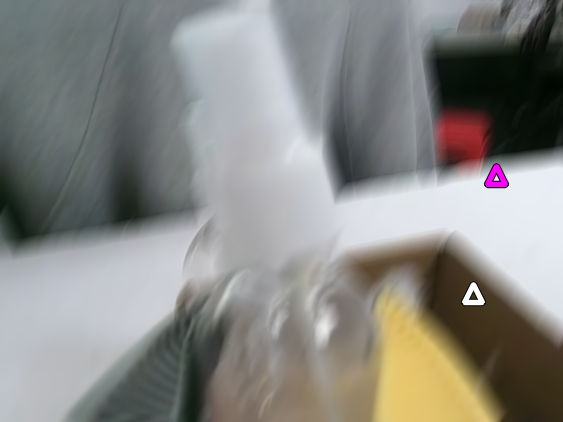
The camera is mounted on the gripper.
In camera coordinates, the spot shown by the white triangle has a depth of 24.0 centimetres.
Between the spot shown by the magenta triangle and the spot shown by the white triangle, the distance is 27.3 centimetres.
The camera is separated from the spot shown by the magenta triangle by 47.0 centimetres.
